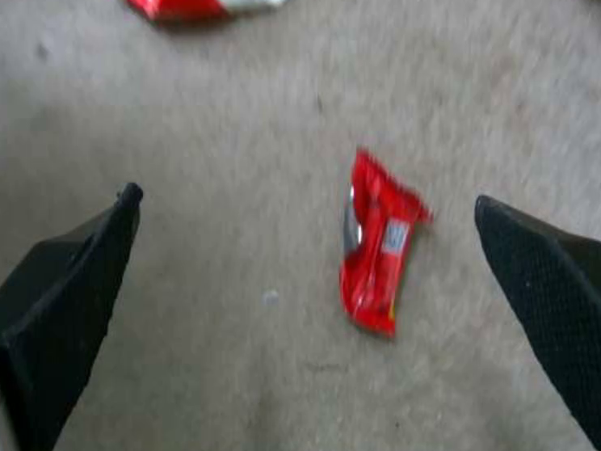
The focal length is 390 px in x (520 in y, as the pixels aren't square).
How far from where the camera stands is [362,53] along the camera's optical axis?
0.779ft

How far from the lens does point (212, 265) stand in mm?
194

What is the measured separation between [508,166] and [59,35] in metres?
0.290

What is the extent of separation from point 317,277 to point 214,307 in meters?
0.051

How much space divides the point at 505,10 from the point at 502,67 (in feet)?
0.118

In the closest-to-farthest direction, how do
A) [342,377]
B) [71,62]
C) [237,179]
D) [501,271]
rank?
[501,271] < [342,377] < [237,179] < [71,62]

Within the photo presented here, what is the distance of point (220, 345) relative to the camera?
180 millimetres

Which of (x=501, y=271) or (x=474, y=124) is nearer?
(x=501, y=271)

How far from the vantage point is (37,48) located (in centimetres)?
25.8

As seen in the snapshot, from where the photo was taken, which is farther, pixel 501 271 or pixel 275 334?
pixel 275 334

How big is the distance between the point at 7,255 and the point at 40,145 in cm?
5.5

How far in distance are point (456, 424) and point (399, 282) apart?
51mm

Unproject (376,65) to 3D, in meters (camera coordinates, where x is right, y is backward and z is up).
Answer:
(0.045, -0.233, 0.070)

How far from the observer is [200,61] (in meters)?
0.244

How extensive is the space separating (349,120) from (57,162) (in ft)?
0.566

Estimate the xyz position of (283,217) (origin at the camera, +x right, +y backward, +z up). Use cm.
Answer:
(-0.9, -20.1, 0.3)

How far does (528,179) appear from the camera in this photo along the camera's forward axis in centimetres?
20.2

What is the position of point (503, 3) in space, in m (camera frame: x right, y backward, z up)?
(0.124, -0.244, 0.102)

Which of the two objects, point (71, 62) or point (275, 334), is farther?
point (71, 62)

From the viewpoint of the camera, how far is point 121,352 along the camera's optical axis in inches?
7.13

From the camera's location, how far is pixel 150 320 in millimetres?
185

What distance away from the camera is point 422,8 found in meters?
0.247

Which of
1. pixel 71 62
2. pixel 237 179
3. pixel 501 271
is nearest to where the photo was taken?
pixel 501 271
